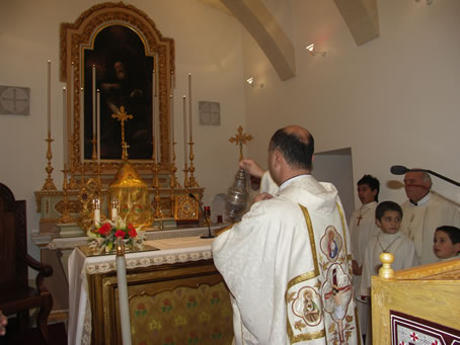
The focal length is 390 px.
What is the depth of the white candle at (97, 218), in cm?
308.9
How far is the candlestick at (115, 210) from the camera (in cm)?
312.9
